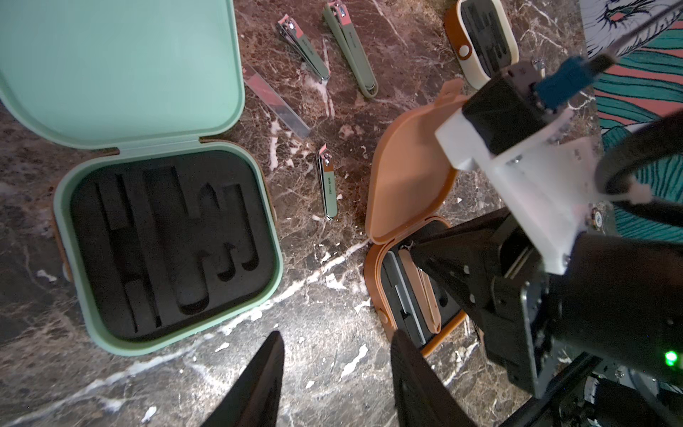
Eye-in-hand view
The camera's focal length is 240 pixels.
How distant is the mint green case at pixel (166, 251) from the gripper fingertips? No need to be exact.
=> 12 centimetres
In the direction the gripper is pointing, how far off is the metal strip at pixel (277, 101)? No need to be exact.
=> 15 centimetres
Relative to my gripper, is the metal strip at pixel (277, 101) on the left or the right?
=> left
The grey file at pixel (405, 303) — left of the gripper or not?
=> no
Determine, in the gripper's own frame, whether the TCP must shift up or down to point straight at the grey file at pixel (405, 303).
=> down
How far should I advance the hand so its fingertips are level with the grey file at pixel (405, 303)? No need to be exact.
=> 10 centimetres
